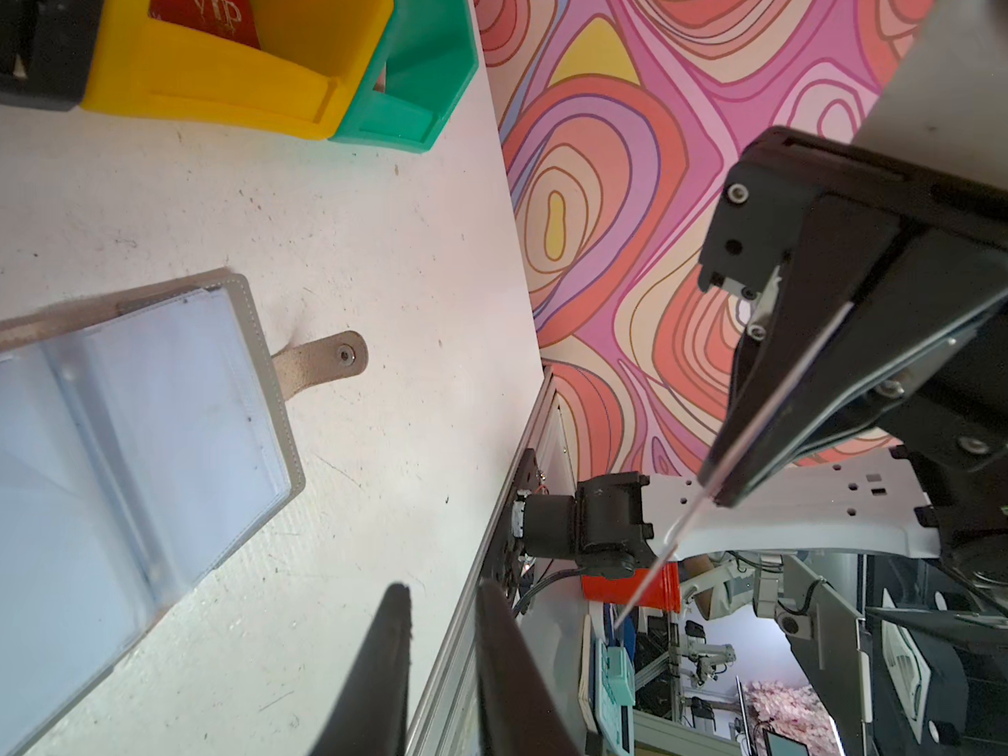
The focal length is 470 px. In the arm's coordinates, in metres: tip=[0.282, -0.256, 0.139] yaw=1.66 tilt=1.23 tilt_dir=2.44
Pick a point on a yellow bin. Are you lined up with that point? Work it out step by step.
Yellow bin: pixel (235, 82)
Spot straight below the gripper: (93, 571)
Offset right in the picture: about 0.003 m
Offset up in the picture: about 0.160 m
Picture right, in the arm's axes = (cos(yaw), sin(yaw)) = (cos(1.66), sin(1.66)) = (-0.089, 0.996)
Picture up, in the arm's axes = (-sin(yaw), cos(yaw)) = (-0.996, -0.089)
Move = offset right * picture right + offset up * picture up = 0.003 * (-0.089, 0.996) + 0.160 * (-0.996, -0.089) = (-0.160, -0.011) m
Target = tip + move = (0.282, -0.256) + (-0.160, -0.011) = (0.122, -0.267) m
Distance to move = sqrt((-0.160)^2 + (-0.011)^2) = 0.160 m
Lined up (within 0.02 m)? 0.160 >= 0.02, so no
